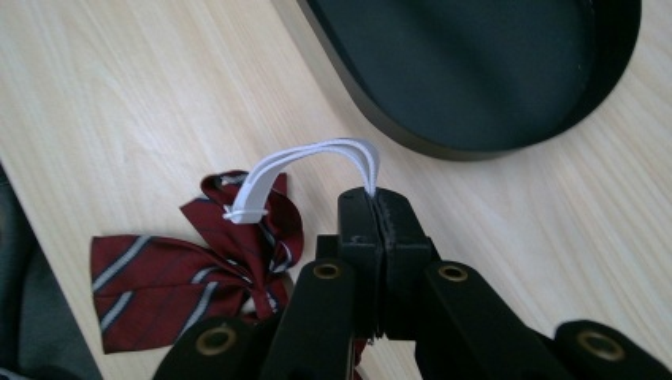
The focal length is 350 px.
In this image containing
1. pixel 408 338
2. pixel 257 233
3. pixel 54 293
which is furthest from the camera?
pixel 54 293

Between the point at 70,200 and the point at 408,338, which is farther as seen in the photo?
the point at 70,200

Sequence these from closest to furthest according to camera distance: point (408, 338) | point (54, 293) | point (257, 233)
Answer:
point (408, 338)
point (257, 233)
point (54, 293)

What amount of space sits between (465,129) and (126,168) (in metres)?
0.195

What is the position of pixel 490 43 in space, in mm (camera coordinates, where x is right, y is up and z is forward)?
(90, 85, 199)

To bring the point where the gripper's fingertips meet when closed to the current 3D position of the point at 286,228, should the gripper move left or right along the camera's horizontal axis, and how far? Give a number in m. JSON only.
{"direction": "left", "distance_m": 0.036}

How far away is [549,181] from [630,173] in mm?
46

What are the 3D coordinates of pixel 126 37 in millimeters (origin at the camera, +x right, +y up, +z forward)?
(-126, 92, 206)

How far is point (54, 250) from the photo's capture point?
0.634 ft

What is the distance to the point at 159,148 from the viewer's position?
0.198m

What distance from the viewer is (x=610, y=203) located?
0.191 meters

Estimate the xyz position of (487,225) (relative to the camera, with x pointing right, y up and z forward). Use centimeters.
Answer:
(8.4, -2.0, 19.1)

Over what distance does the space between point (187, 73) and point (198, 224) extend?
9.1cm

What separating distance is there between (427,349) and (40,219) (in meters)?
0.226

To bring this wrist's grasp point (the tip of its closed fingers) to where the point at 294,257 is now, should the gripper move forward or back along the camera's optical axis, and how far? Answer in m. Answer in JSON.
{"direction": "forward", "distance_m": 0.073}

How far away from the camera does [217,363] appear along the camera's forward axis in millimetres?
50

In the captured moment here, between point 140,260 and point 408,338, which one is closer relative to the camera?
point 408,338

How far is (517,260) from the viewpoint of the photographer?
7.41 inches

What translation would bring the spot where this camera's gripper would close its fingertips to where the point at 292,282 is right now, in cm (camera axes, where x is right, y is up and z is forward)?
(-3.2, -4.4, 7.5)

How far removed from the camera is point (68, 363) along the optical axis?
0.261 metres

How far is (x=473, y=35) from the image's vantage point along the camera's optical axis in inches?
7.85

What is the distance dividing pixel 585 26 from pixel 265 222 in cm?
21.6

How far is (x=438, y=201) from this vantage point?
7.56 inches

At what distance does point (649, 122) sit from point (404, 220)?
20.1 cm

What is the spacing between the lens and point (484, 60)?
198 millimetres

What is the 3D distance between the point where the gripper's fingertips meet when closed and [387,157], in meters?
0.089
